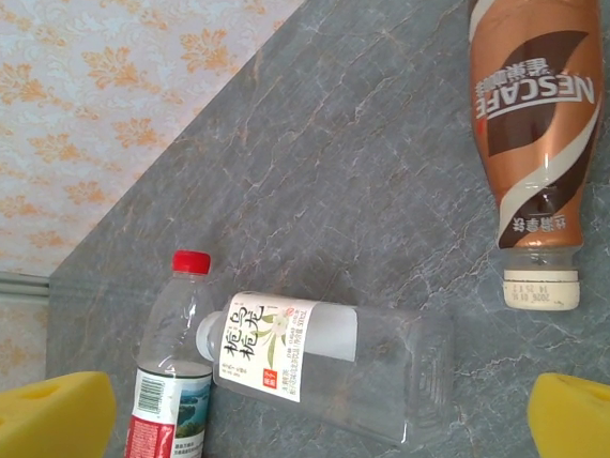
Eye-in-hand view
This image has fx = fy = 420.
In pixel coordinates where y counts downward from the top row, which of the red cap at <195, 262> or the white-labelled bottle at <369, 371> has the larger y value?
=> the white-labelled bottle
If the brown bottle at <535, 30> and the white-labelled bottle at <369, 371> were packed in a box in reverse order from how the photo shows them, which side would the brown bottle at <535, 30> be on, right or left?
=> left
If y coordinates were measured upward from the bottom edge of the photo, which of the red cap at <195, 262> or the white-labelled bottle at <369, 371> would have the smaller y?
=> the white-labelled bottle
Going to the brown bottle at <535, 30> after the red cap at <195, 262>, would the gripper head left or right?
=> right
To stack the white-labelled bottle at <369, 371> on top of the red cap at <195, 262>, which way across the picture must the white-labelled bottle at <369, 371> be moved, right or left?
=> left
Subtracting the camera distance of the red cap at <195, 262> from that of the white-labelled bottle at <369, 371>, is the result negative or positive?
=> negative
